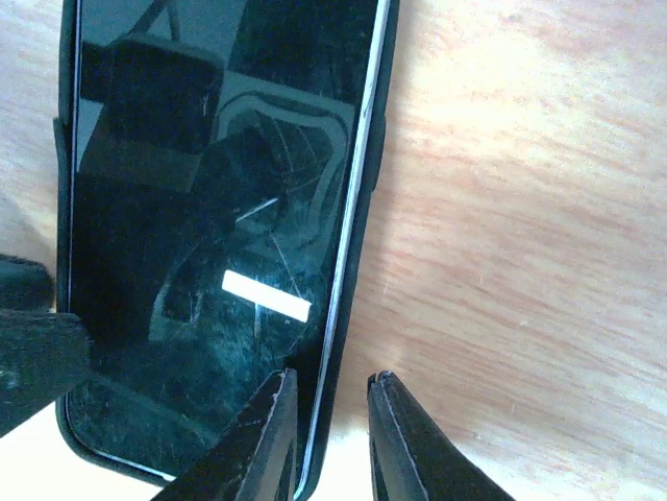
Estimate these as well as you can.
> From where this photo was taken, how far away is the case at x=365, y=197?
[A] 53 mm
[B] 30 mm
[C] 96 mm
C
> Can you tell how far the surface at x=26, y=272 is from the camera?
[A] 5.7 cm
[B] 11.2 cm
B
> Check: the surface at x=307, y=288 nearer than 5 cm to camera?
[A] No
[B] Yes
A
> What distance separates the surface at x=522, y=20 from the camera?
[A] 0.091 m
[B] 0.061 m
A
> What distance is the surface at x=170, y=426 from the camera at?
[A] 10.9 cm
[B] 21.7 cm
A
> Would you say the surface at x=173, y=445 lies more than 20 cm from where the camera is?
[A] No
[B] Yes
A
